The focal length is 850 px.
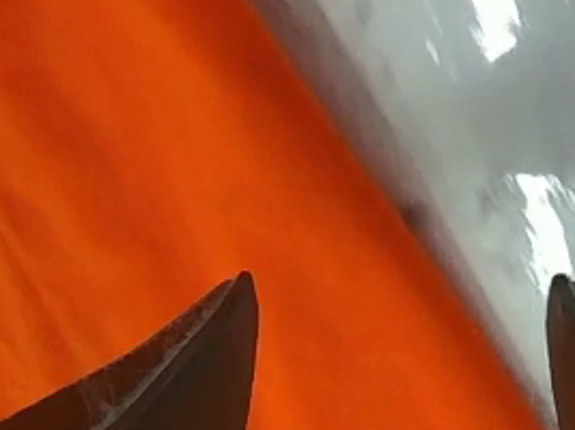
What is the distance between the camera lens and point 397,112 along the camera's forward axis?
6.68 inches

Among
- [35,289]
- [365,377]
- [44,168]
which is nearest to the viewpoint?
[365,377]

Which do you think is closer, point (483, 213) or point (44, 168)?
point (483, 213)

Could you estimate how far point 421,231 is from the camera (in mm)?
179

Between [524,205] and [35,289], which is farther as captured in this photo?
[35,289]

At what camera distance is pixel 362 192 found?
176 mm

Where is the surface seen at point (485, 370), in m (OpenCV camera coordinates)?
(0.043, 0.034, 0.180)

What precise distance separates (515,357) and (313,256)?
0.163 ft

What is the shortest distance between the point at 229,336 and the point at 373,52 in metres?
0.068

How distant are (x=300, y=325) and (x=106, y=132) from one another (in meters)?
0.064

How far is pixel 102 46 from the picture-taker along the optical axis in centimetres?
19.6

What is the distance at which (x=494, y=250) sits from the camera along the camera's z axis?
0.171 m

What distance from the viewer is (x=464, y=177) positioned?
16.8 cm

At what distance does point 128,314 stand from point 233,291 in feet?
0.306

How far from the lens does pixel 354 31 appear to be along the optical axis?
0.549ft

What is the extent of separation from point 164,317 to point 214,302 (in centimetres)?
8.7

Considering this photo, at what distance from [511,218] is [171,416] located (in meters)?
0.090

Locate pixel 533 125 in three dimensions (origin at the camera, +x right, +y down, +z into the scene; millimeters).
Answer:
(46, -17, 154)

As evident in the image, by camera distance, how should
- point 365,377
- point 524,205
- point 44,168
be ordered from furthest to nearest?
point 44,168 > point 365,377 > point 524,205

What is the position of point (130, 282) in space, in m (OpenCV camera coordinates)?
(-0.039, 0.017, 0.223)

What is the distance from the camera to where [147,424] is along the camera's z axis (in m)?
0.093

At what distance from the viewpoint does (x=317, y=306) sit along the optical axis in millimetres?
193
